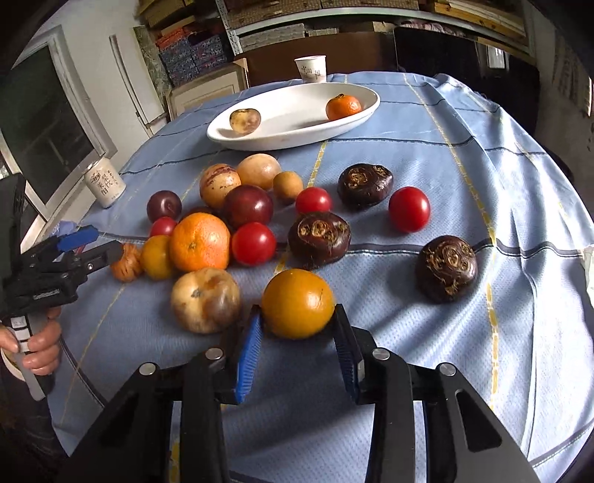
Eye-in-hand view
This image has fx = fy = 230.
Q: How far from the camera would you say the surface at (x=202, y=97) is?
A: 114.5 centimeters
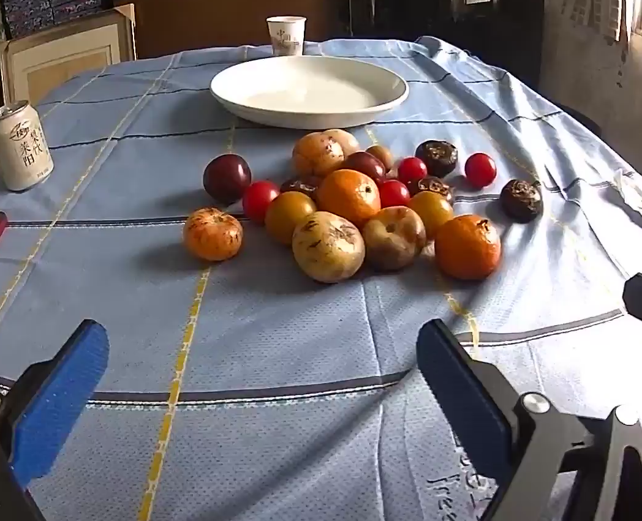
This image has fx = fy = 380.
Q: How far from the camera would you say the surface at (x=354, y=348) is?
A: 19.6 centimeters
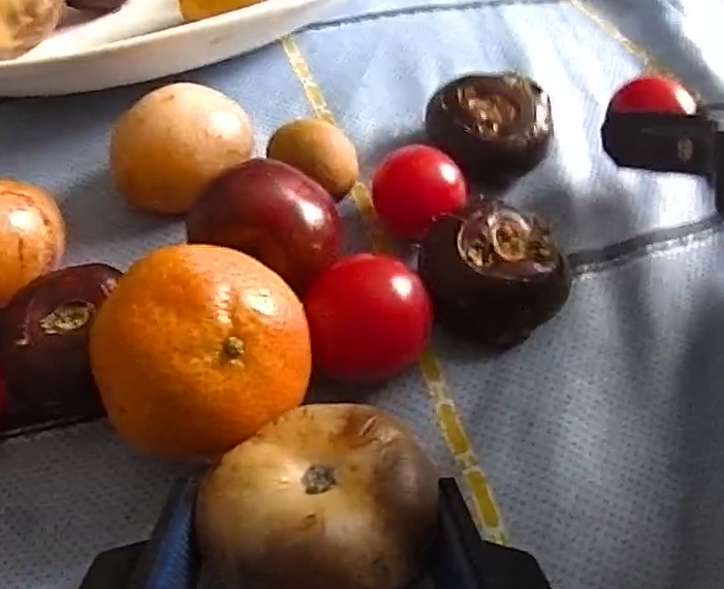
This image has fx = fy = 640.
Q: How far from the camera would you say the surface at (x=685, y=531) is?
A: 12.8 centimeters
